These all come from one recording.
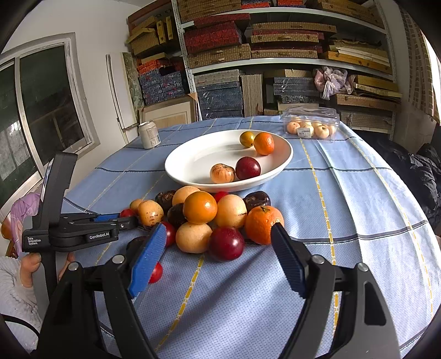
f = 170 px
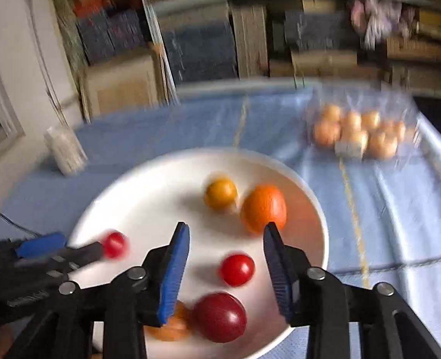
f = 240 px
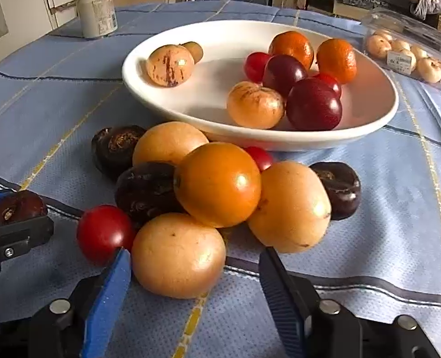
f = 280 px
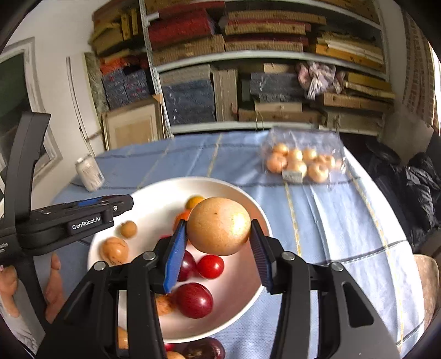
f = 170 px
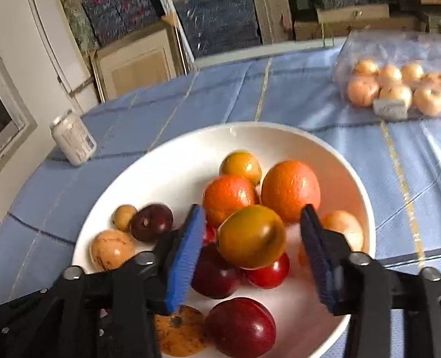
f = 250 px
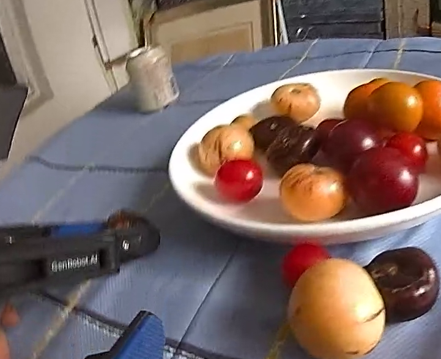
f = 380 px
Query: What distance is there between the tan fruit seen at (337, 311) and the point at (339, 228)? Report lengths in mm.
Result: ~47 mm.
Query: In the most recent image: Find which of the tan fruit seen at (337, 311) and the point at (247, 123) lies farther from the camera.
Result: The point at (247, 123).
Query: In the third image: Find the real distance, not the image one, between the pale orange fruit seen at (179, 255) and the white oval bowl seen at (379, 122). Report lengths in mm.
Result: ~155 mm.
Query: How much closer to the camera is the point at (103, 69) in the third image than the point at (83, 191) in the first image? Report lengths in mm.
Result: 63 mm.
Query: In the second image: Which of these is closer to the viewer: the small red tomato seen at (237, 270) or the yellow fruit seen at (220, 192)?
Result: The small red tomato.
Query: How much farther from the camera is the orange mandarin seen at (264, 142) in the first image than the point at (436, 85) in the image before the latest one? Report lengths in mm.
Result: 131 mm.
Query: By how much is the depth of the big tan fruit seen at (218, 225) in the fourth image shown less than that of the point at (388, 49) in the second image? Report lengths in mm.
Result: 643 mm.
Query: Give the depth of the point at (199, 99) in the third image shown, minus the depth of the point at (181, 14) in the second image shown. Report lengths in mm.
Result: -788 mm.
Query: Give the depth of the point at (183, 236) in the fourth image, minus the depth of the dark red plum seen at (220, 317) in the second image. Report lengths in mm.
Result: -30 mm.
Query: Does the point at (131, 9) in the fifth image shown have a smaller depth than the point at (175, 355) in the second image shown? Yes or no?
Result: No.
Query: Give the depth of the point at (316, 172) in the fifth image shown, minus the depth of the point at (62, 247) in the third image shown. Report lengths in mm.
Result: 55 mm.
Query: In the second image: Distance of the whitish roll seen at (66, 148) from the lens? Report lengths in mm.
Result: ~376 mm.
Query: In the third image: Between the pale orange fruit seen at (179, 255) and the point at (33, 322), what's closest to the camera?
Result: The point at (33, 322).
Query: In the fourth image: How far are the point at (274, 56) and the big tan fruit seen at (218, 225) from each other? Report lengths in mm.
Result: ~1187 mm.
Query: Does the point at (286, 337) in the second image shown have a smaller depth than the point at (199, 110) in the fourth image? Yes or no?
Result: Yes.
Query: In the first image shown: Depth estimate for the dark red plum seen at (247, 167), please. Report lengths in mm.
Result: ~260 mm.
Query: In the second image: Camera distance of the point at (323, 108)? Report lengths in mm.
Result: ~324 mm.
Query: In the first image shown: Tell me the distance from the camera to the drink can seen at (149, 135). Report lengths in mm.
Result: ~524 mm.
